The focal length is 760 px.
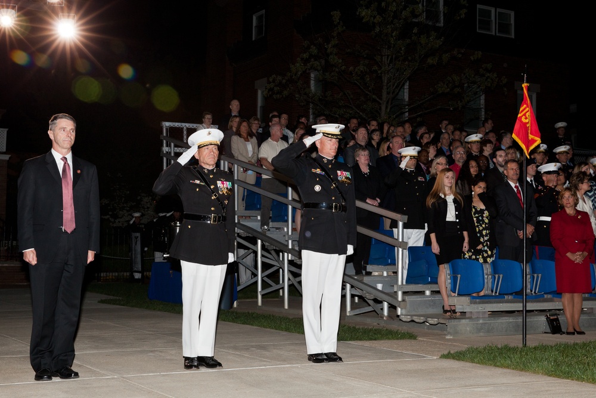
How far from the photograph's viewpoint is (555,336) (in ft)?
34.5

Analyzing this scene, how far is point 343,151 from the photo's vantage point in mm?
14125

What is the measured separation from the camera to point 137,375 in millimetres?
6859

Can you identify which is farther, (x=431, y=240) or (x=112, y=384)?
(x=431, y=240)

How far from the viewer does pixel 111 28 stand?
1458 inches

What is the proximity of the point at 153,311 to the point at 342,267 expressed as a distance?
221 inches

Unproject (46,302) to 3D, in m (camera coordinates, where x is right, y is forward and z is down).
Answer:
(-2.16, 6.57, 0.89)

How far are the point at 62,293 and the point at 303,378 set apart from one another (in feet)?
7.37

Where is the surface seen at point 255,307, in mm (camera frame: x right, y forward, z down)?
(-748, 13602, 1930)

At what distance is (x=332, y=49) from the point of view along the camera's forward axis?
805 inches

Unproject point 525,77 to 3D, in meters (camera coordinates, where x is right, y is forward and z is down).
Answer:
(2.82, 9.48, -1.51)

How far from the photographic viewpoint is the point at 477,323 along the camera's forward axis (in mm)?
10109

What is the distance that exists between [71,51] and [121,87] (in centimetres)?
273

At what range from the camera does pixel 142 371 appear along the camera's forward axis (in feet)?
23.1

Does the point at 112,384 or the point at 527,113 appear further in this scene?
the point at 527,113

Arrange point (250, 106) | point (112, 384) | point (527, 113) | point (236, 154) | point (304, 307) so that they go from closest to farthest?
point (112, 384) → point (304, 307) → point (527, 113) → point (236, 154) → point (250, 106)

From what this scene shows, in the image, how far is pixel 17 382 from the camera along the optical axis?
21.1 ft

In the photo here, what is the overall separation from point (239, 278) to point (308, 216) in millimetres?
8418

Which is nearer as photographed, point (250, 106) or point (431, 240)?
point (431, 240)

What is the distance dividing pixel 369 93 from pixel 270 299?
7.59 metres

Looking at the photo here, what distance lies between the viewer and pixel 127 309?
504 inches

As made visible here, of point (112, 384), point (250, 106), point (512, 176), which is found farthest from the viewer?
point (250, 106)

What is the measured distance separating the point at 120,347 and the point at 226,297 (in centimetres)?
455
